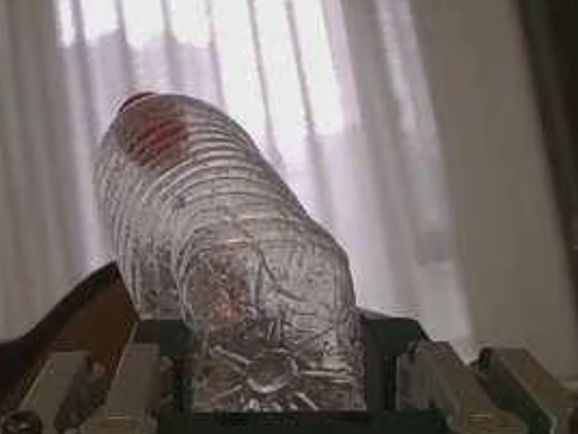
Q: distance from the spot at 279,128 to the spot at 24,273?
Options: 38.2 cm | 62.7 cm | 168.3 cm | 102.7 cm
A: 102.7 cm
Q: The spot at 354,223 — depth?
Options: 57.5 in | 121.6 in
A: 121.6 in
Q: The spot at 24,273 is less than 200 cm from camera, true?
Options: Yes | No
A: No
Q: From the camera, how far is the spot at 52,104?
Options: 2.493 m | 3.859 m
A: 2.493 m
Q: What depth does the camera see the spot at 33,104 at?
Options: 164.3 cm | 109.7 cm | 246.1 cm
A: 246.1 cm
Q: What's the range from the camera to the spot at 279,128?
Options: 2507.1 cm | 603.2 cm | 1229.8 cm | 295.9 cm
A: 295.9 cm
